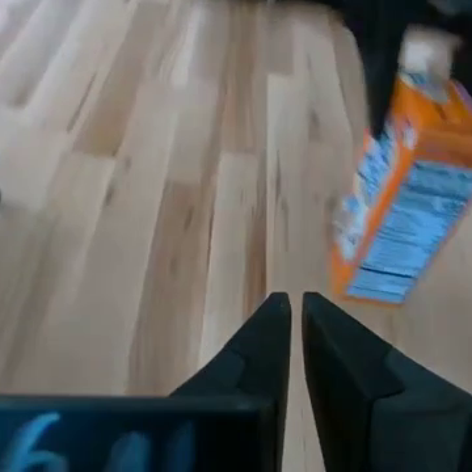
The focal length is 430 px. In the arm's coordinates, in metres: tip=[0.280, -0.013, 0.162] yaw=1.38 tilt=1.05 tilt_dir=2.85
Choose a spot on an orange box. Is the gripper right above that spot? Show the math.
Orange box: at (425, 165)
Spot straight below the gripper: (226, 466)
Gap right in the image ≈ 0.073 m
Gap up in the image ≈ 0.101 m
Image right, in the arm's axes = (cos(yaw), sin(yaw)) = (cos(1.38), sin(1.38)) = (0.190, 0.982)
Image up, in the arm's axes = (-sin(yaw), cos(yaw)) = (-0.982, 0.190)
Move = gap right × image right + gap up × image up = 0.073 × (0.190, 0.982) + 0.101 × (-0.982, 0.190) = (-0.085, 0.091) m
New position = tip + move = (0.280, -0.013) + (-0.085, 0.091) = (0.195, 0.078) m
Length of the move = √((-0.085)² + 0.091²) = 0.125 m
Lined up (within 0.02 m)? 0.125 ≥ 0.02, so no
